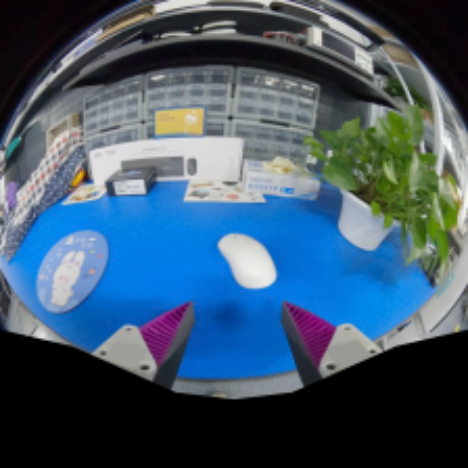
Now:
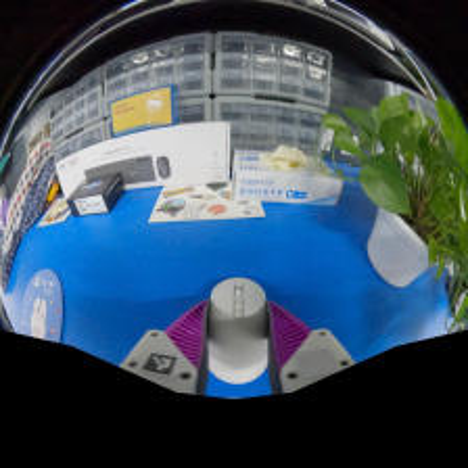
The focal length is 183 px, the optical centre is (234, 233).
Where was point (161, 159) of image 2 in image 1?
[191, 160]
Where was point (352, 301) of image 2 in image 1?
[326, 250]
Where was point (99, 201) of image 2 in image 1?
[140, 184]
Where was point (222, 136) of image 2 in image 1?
[237, 148]
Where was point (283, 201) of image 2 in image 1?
[277, 195]
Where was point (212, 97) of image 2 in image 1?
[230, 118]
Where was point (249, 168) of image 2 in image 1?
[255, 170]
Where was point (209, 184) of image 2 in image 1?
[225, 182]
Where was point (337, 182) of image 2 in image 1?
[316, 183]
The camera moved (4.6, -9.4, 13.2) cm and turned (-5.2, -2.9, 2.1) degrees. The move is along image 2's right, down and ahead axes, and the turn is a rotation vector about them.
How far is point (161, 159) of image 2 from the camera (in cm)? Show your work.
In image 1: (191, 160)
Lens distortion: too large to triangulate
Depth ≈ 34.9 cm
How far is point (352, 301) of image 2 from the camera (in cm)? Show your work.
In image 1: (326, 250)
Lens distortion: too large to triangulate
Depth ≈ 19.4 cm
